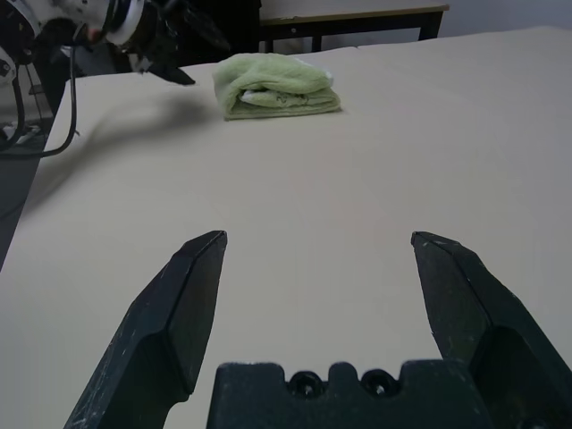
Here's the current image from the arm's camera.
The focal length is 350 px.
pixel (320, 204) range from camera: 324 mm
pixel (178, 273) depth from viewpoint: 95 mm
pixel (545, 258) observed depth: 281 mm
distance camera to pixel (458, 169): 387 mm
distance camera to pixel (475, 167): 392 mm
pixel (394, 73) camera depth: 659 mm
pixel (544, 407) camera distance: 67 mm
